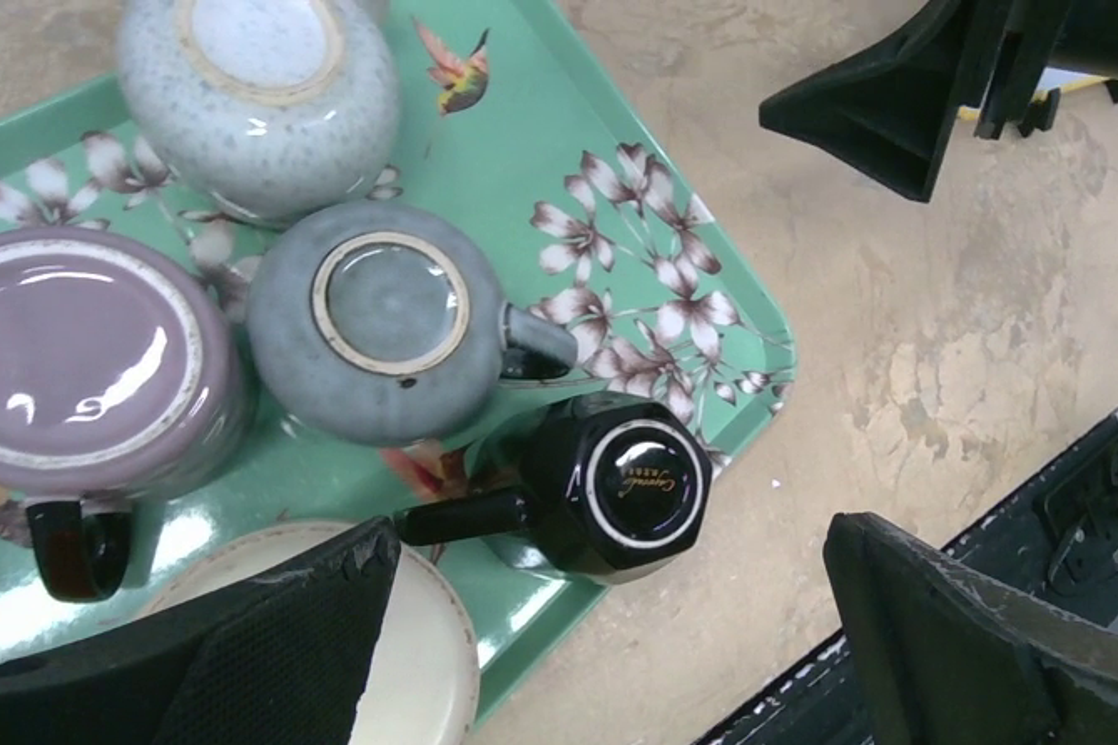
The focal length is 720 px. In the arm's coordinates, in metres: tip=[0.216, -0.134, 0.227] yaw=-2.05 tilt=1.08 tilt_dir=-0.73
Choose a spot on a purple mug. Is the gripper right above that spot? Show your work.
Purple mug: pixel (99, 396)
Where the gripper would land: (484, 536)
Error right in the image ≈ -0.121 m
Error up in the image ≈ 0.041 m
Image right, in the arm's axes = (cos(yaw), sin(yaw)) = (cos(-2.05), sin(-2.05)) = (-0.461, -0.887)
Image up, in the arm's axes = (-sin(yaw), cos(yaw)) = (0.887, -0.461)
Move = error right × image right + error up × image up = -0.121 × (-0.461, -0.887) + 0.041 × (0.887, -0.461) = (0.092, 0.088) m
Goal = tip + move = (0.216, -0.134) + (0.092, 0.088) = (0.308, -0.046) m
Distance to move = √(0.092² + 0.088²) = 0.127 m
Lined up (within 0.02 m)? 0.127 ≥ 0.02, so no
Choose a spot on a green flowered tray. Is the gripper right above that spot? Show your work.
Green flowered tray: pixel (547, 174)
Where the gripper would land: (484, 536)
Error right in the image ≈ 0.037 m
Error up in the image ≈ 0.193 m
Image right, in the arm's axes = (cos(yaw), sin(yaw)) = (cos(-2.05), sin(-2.05)) = (-0.461, -0.887)
Image up, in the arm's axes = (-sin(yaw), cos(yaw)) = (0.887, -0.461)
Move = error right × image right + error up × image up = 0.037 × (-0.461, -0.887) + 0.193 × (0.887, -0.461) = (0.154, -0.122) m
Goal = tip + move = (0.216, -0.134) + (0.154, -0.122) = (0.370, -0.256) m
Distance to move = √(0.154² + (-0.122)²) = 0.196 m
Lined up (within 0.02 m)? 0.196 ≥ 0.02, so no
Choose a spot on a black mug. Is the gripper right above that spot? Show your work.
Black mug: pixel (587, 510)
Where the gripper would land: (484, 536)
Error right in the image ≈ 0.027 m
Error up in the image ≈ 0.009 m
Image right, in the arm's axes = (cos(yaw), sin(yaw)) = (cos(-2.05), sin(-2.05)) = (-0.461, -0.887)
Image up, in the arm's axes = (-sin(yaw), cos(yaw)) = (0.887, -0.461)
Move = error right × image right + error up × image up = 0.027 × (-0.461, -0.887) + 0.009 × (0.887, -0.461) = (-0.004, -0.028) m
Goal = tip + move = (0.216, -0.134) + (-0.004, -0.028) = (0.212, -0.162) m
Distance to move = √((-0.004)² + (-0.028)²) = 0.028 m
Lined up (within 0.02 m)? 0.028 ≥ 0.02, so no
